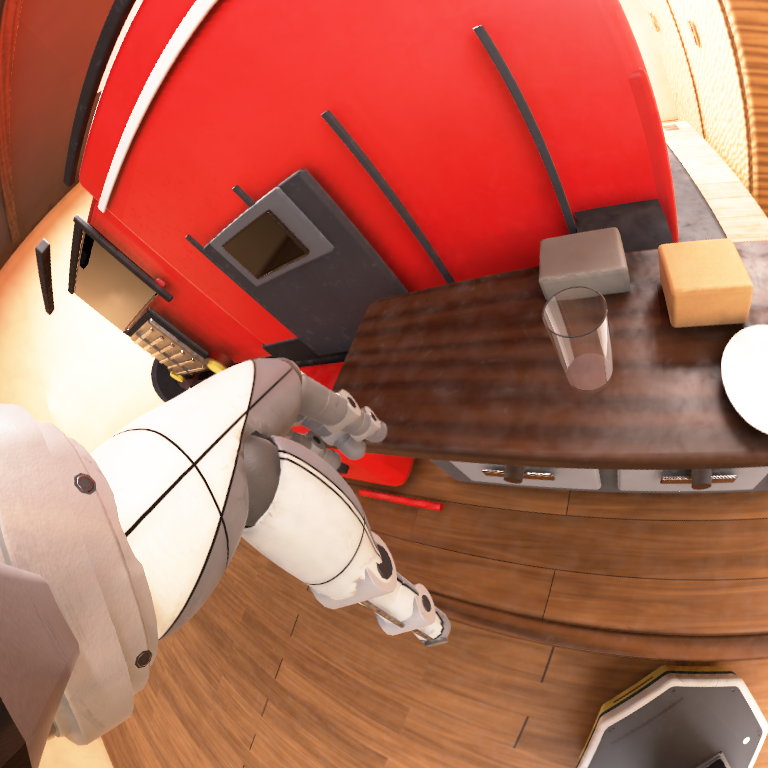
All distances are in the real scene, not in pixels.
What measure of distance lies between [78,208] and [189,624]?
4.789 meters

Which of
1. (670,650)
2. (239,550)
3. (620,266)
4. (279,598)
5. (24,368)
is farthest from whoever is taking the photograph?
(24,368)

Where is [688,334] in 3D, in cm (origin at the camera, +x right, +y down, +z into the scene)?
(39.5, -6.4, 34.0)

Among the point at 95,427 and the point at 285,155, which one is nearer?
the point at 285,155

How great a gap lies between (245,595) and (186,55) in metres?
2.436

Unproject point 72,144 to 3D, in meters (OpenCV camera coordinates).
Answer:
(-1.037, -0.797, 0.658)

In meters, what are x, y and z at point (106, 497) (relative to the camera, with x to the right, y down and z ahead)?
(-0.046, 0.019, 0.045)

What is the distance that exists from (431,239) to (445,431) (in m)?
0.499

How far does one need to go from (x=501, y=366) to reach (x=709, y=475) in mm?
436

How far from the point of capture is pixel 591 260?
0.438m

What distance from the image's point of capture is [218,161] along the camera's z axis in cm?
71.7

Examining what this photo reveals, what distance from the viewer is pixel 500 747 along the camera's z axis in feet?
2.353

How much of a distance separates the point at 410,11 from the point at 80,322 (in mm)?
4613

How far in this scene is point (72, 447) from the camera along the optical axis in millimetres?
43

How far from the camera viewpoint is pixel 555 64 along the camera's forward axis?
1.152 ft

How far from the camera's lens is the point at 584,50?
0.308 m

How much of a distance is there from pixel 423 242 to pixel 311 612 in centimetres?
168.6

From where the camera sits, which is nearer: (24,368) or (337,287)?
(337,287)

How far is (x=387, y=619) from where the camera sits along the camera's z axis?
109 millimetres

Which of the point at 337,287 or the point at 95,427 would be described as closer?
the point at 337,287

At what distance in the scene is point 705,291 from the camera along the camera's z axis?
11.31 inches

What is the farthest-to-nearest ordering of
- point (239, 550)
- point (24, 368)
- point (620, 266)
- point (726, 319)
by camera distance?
point (24, 368) → point (239, 550) → point (620, 266) → point (726, 319)

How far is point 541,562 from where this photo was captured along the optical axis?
29.26 inches
